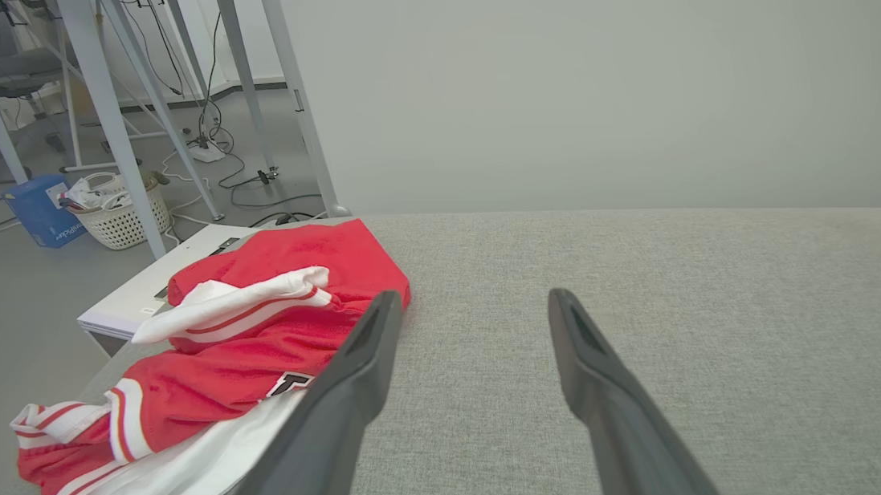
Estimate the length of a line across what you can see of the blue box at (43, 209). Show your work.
True size ≈ 21.8 cm
Endpoints: (30, 179), (59, 246)
Size in the image = √((59 − 30)² + (246 − 179)²) = 73 px
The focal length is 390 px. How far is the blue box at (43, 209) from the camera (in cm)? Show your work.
Depth = focal length × true size / size in the image = 390 × 21.8 / 73 = 116.5 cm
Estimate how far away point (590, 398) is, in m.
0.078
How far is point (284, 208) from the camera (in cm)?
132.6
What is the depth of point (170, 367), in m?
0.240
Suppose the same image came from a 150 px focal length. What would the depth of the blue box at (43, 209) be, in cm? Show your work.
Depth = focal length × true size / size in the image = 150 × 21.8 / 73 = 44.8 cm
